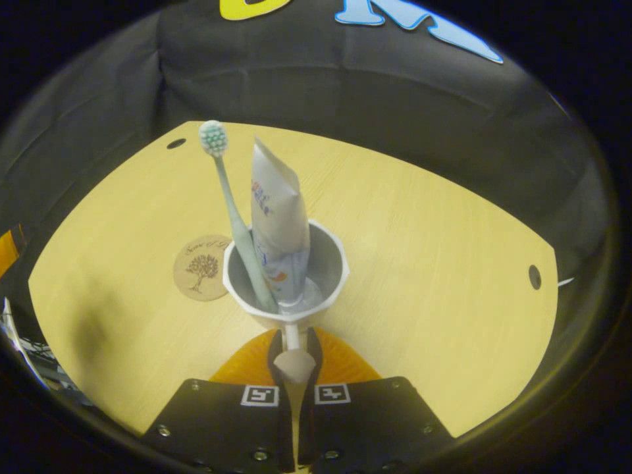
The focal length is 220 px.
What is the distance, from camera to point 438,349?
6.61 inches

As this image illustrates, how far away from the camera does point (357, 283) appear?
0.216m

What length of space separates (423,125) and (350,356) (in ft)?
1.486

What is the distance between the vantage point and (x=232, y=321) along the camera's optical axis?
6.71 inches

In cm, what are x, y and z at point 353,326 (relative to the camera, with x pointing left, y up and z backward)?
(-3.8, -9.4, -18.7)

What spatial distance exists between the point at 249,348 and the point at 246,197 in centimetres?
22.5

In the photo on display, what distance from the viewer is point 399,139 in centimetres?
39.6

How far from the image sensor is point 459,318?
188 mm

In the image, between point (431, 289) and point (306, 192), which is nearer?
point (431, 289)

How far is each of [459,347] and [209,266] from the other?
0.957 ft

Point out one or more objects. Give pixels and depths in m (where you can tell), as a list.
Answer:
- coaster (201, 268): 0.201 m
- cup (326, 272)
- bench (431, 263): 0.232 m

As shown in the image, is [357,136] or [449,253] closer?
[449,253]

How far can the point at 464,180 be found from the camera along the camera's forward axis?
1.228 feet

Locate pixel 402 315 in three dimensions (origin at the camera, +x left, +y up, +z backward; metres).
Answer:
(-0.090, -0.086, -0.194)

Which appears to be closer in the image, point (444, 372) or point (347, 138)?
point (444, 372)

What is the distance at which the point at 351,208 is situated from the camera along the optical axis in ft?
0.920

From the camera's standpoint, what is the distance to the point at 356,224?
26.3 cm

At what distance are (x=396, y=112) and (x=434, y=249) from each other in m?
0.320
